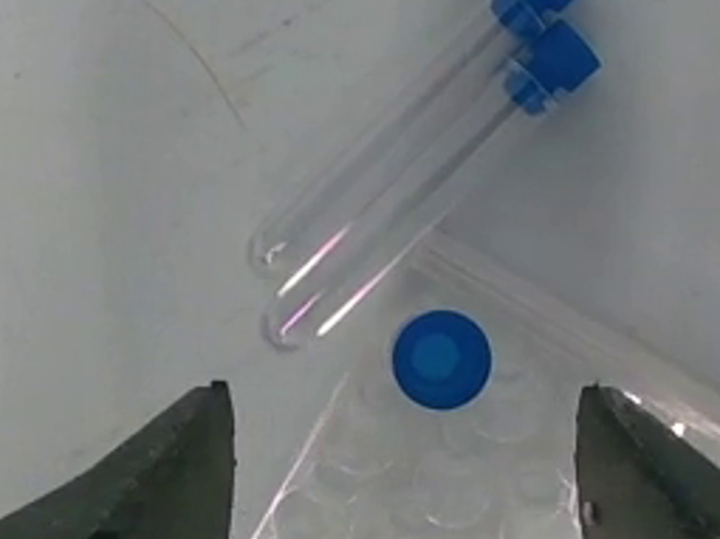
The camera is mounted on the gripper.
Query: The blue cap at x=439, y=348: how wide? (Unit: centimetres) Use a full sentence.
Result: The width of the blue cap at x=439, y=348 is 1.9 centimeters.
